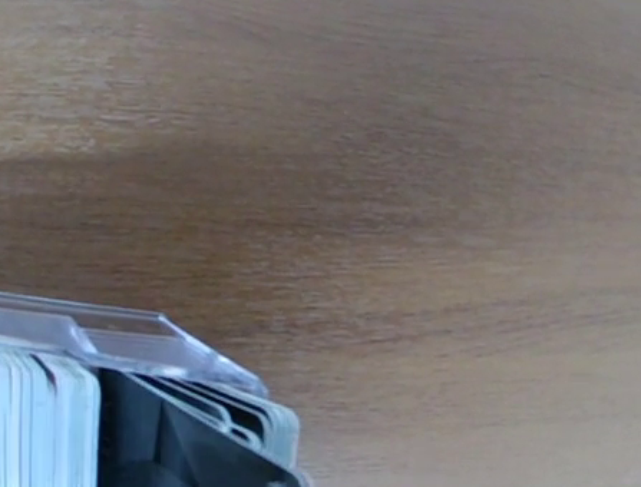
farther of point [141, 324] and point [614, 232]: point [614, 232]
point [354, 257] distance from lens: 17.9cm
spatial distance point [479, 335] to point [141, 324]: 10.4cm
